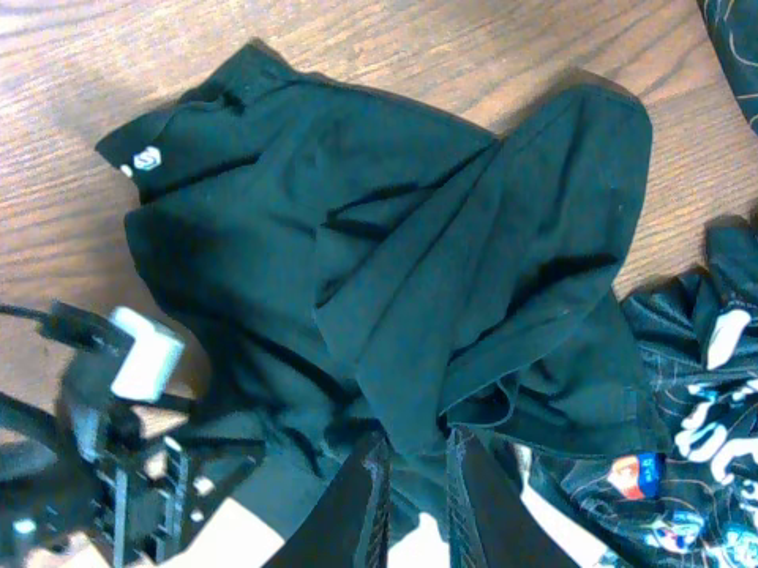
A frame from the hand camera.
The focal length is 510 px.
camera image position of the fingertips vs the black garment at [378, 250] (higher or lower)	lower
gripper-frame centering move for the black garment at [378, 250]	left: 2.7 centimeters, then down: 5.9 centimeters
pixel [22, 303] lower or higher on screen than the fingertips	higher
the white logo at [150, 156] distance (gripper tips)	37.7 centimeters
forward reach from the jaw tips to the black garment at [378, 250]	26.6 centimeters
